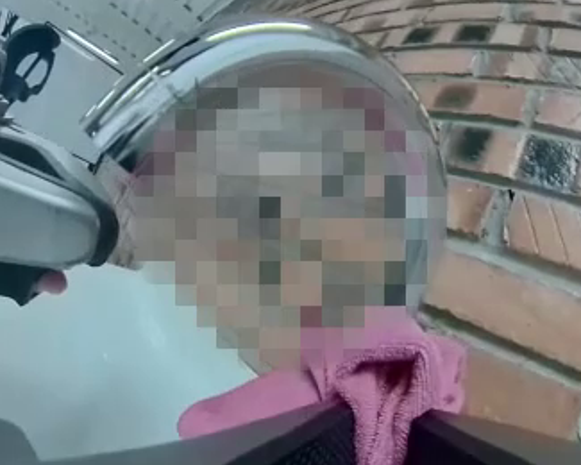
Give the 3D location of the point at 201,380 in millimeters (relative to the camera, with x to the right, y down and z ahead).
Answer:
(-108, 158, 286)

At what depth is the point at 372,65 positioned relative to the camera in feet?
0.271

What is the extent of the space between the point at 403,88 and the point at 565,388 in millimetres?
199

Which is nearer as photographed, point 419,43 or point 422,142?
point 422,142

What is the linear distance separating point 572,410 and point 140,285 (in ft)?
1.926

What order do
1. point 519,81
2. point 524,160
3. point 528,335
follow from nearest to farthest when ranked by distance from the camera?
point 528,335
point 524,160
point 519,81

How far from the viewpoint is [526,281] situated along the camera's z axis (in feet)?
0.444

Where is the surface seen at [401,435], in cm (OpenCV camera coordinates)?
(3.7, 7.6, 7.8)

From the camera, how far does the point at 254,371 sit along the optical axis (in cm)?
27.4

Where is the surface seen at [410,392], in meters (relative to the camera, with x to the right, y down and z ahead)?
(0.040, 0.058, 0.080)

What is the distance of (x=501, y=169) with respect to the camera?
17.6 cm

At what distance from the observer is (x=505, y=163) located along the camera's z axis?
0.576 feet

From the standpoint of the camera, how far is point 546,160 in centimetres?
15.1

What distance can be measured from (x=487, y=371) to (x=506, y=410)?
1.23 inches

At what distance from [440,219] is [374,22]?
45.7 cm

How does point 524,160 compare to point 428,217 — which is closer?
point 428,217

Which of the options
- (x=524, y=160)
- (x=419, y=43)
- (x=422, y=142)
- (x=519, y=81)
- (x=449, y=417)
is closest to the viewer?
(x=449, y=417)

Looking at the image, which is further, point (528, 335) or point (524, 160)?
point (524, 160)

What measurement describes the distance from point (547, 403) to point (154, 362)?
15.62 inches

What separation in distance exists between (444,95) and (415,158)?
0.694ft

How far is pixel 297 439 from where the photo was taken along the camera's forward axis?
68 mm

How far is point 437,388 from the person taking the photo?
0.257ft

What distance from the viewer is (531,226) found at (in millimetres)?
145
